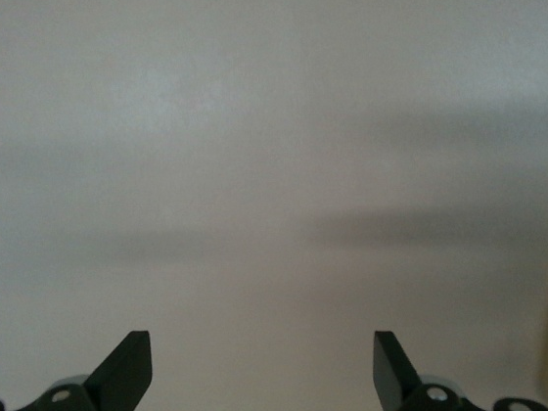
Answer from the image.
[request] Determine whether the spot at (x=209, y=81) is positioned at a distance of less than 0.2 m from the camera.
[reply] No
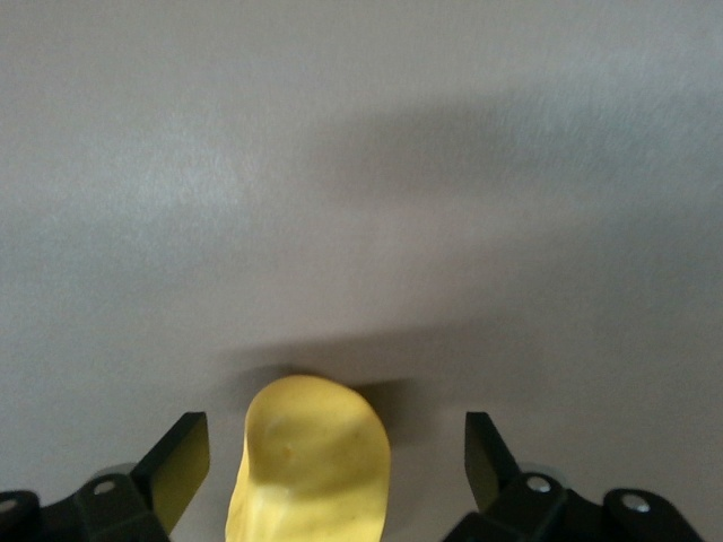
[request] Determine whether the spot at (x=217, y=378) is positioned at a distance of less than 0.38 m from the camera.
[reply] Yes
